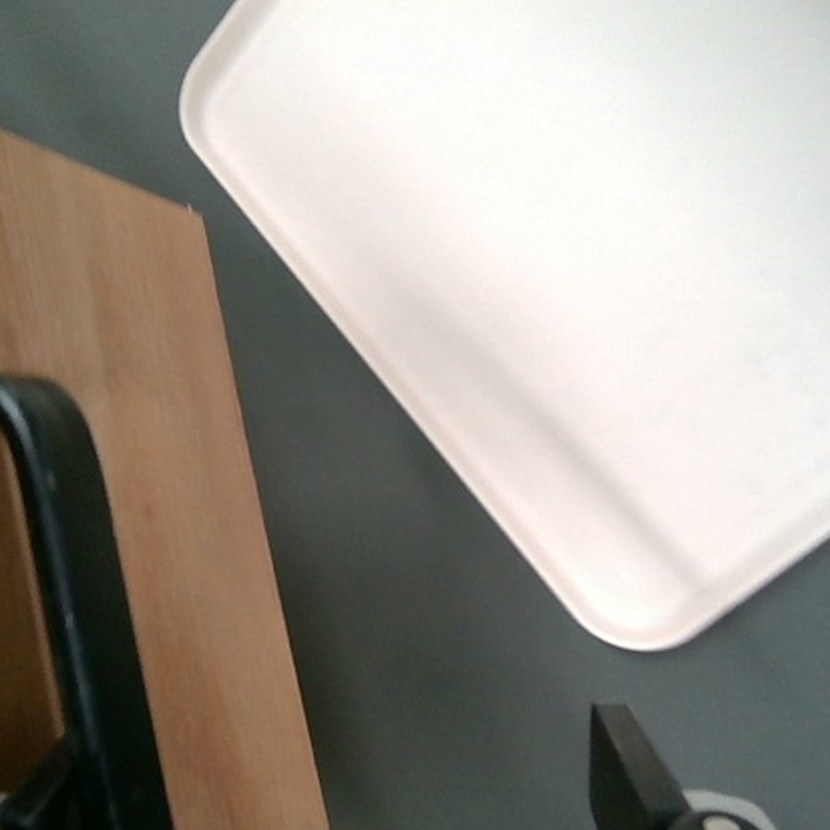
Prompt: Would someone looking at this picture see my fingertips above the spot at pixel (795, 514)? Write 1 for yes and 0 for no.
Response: 0

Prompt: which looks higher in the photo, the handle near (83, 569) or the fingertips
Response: the handle near (83, 569)

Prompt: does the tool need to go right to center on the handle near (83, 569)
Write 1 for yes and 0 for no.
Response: 0

